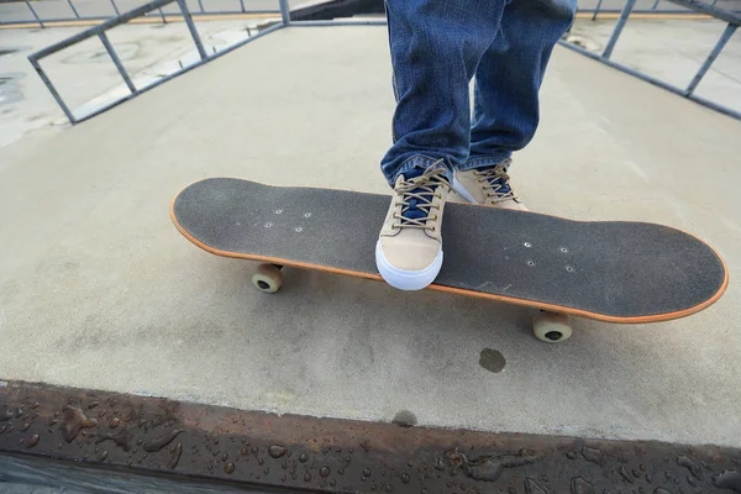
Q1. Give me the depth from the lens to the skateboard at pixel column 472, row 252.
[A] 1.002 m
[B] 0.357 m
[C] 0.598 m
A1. [C]

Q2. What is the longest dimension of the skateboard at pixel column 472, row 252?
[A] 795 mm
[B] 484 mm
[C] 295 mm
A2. [A]

